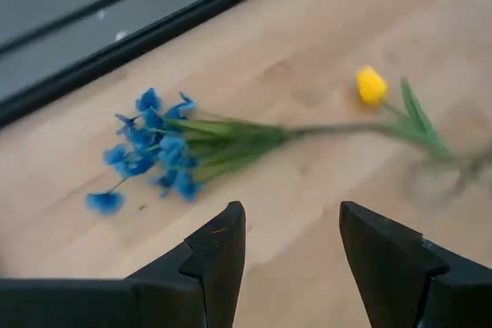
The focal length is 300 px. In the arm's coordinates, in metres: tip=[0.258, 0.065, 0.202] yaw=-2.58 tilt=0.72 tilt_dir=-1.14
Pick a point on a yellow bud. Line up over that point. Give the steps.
Yellow bud: at (372, 85)
Spot straight below the gripper: (250, 258)
Error right in the picture ≈ 0.142 m
Error up in the picture ≈ 0.201 m
Picture right, in the arm's axes = (cos(yaw), sin(yaw)) = (cos(-2.58), sin(-2.58)) = (-0.846, -0.533)
Picture up, in the arm's axes = (-sin(yaw), cos(yaw)) = (0.533, -0.846)
Move = error right · picture right + error up · picture up = 0.142 · (-0.846, -0.533) + 0.201 · (0.533, -0.846) = (-0.013, -0.246) m
New position = tip + move = (0.258, 0.065) + (-0.013, -0.246) = (0.245, -0.181) m
Distance to move = √((-0.013)² + (-0.246)²) = 0.246 m
Already lined up (within 0.02 m)? 0.246 ≥ 0.02, so no
